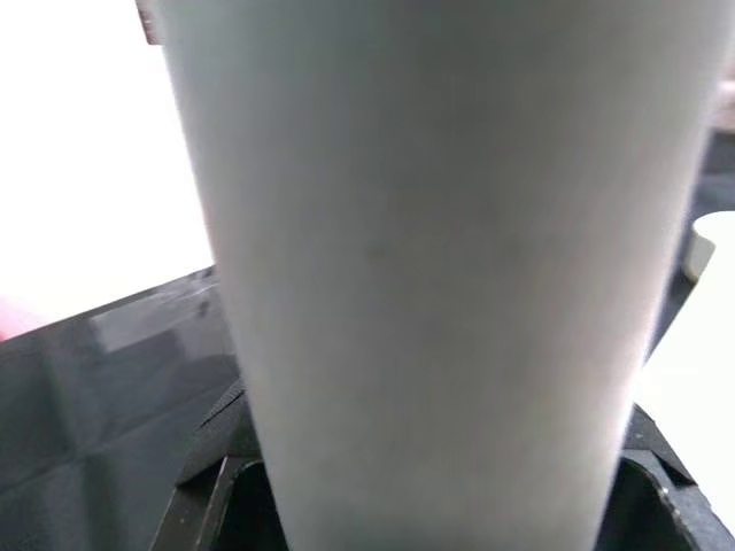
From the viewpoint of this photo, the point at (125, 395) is 25 cm away.
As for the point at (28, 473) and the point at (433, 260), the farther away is the point at (28, 473).
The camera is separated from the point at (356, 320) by 4 cm.
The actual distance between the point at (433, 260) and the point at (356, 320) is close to 1 cm.
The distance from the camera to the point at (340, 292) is 4 cm.
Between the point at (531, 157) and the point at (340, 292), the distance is 2 cm.
